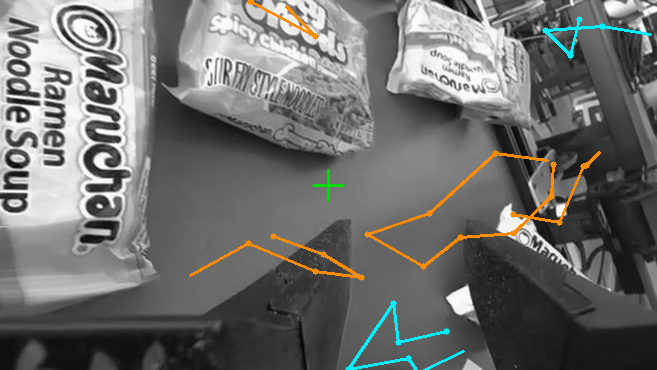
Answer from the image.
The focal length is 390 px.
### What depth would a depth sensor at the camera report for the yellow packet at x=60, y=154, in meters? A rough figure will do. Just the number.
0.13

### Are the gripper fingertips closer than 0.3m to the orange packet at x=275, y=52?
yep

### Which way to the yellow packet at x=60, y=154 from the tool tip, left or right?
left

